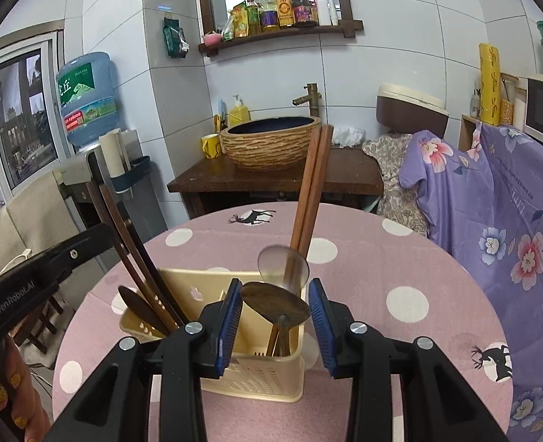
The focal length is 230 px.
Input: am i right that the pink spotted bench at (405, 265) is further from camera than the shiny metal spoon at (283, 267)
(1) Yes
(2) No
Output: 1
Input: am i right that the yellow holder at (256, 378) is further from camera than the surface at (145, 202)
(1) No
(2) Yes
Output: 1
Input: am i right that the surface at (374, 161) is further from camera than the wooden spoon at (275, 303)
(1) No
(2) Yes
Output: 2
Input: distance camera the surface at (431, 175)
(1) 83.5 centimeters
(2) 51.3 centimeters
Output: 2
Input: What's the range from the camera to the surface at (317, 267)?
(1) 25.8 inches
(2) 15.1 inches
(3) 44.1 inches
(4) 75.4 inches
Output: 2
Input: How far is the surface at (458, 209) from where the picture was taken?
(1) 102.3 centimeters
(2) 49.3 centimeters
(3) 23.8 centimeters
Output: 2
